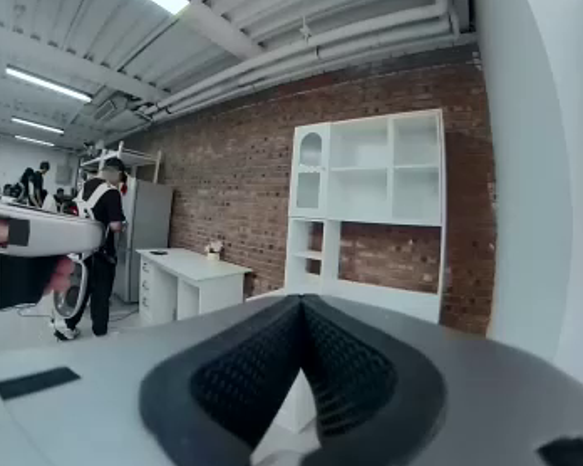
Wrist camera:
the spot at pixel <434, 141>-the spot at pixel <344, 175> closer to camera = the spot at pixel <434, 141>
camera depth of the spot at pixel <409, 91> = 1.48 m
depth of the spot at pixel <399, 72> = 1.50 m
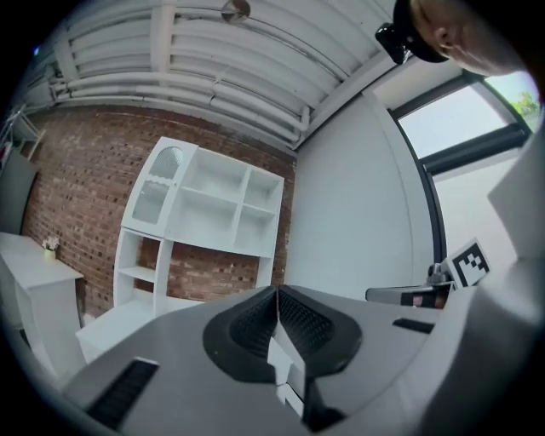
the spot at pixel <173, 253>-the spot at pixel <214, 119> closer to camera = the spot at pixel <173, 253>
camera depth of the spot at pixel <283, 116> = 0.99 m
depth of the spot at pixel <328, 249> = 0.84 m
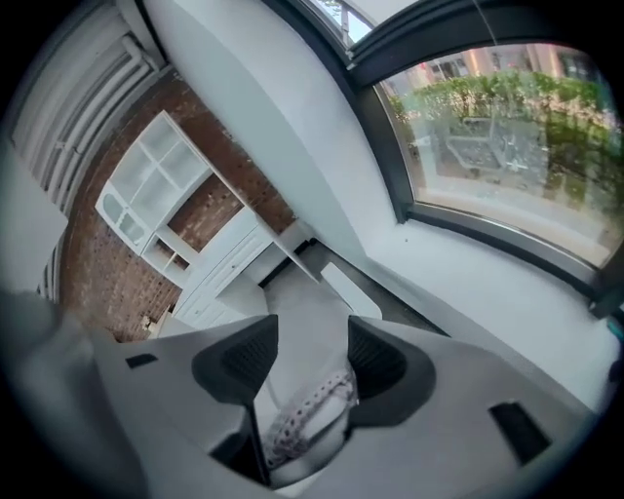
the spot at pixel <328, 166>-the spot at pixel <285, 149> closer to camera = the spot at pixel <328, 166>
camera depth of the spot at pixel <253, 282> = 1.59 m
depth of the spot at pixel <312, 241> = 1.70 m
